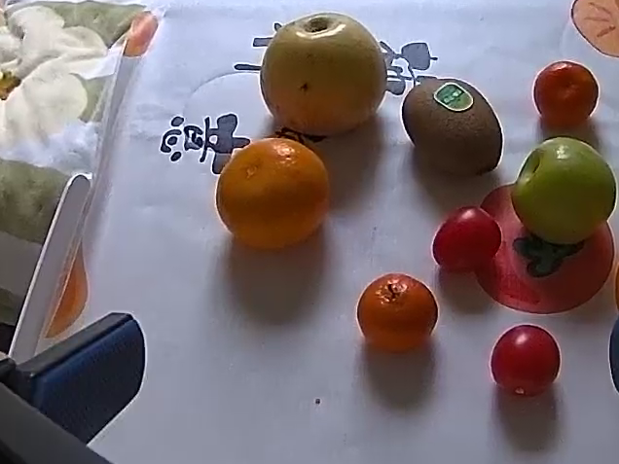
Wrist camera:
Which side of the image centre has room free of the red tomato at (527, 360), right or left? left
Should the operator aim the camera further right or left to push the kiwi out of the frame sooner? left
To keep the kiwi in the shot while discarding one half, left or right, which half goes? left
